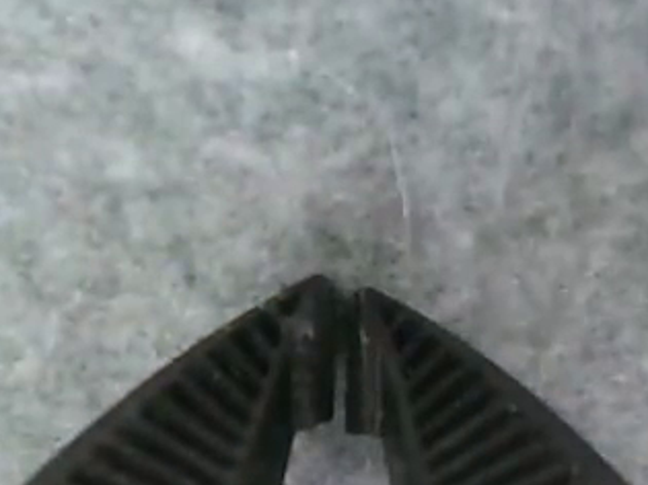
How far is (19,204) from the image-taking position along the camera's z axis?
0.377 ft

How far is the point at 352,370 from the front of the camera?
0.118m

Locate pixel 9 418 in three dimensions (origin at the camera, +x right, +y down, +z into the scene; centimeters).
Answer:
(-4.0, 2.2, 12.5)

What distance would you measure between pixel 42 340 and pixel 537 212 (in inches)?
2.52

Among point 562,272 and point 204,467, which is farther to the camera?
point 562,272

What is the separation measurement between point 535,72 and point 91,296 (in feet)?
0.201

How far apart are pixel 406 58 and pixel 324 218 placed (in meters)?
0.022

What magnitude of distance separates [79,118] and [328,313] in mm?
37

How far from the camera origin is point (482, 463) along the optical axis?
0.309 ft

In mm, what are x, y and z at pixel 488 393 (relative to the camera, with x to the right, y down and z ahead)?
(18, 17, 102)

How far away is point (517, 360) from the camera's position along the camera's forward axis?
0.123m

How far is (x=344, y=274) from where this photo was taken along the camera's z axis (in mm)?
118

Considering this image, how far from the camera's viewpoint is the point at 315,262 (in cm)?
11.7

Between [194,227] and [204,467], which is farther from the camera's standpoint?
[194,227]

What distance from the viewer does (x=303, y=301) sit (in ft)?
0.372

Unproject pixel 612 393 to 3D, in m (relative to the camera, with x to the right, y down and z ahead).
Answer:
(0.039, 0.020, 0.125)

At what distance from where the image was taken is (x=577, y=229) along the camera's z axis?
0.382ft

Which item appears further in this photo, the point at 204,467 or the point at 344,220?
the point at 344,220

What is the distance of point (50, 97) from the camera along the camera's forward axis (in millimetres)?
110

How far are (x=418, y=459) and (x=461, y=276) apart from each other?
0.099ft

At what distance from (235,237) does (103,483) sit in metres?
0.035
